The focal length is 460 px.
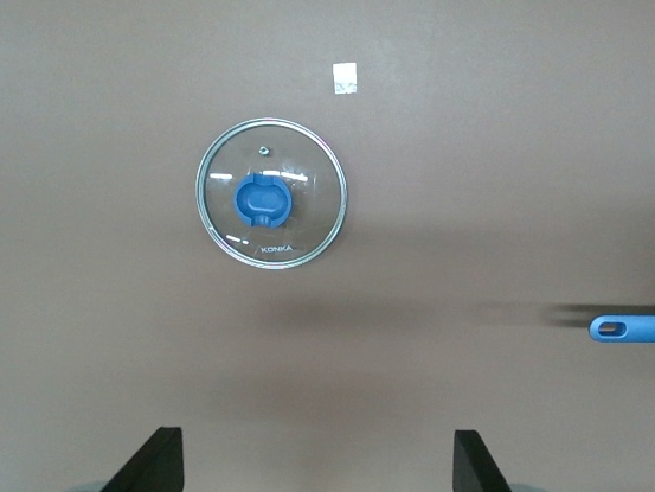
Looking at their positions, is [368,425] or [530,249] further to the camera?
[368,425]

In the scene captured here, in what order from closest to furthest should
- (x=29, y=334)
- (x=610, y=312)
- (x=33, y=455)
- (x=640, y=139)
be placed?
(x=640, y=139)
(x=610, y=312)
(x=29, y=334)
(x=33, y=455)

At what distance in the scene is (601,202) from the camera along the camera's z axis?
514mm

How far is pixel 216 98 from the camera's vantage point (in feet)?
1.70

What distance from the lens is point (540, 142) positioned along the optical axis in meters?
0.51

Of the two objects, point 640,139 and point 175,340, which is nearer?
point 640,139

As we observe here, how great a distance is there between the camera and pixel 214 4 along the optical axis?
1.628 ft

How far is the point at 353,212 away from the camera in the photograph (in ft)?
1.76

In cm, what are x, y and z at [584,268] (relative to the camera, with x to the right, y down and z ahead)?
(30.8, 2.7, 53.2)

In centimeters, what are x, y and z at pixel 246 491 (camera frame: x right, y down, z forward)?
(-11.2, 34.3, 63.0)

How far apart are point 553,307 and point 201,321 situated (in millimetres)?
435

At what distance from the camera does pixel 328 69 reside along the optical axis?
0.50m

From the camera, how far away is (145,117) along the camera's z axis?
0.53m

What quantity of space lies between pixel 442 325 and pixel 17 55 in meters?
0.57

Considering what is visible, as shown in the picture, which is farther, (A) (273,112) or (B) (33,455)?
(B) (33,455)

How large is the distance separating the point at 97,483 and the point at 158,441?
632 mm

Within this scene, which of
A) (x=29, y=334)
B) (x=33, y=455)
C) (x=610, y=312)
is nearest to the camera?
(x=610, y=312)

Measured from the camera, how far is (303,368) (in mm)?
582

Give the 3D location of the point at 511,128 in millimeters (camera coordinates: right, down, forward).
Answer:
(204, -130, 503)

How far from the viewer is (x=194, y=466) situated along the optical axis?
62.4 centimetres

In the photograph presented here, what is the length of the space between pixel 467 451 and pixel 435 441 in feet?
1.70

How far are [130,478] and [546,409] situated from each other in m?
0.59

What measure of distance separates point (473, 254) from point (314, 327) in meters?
0.21
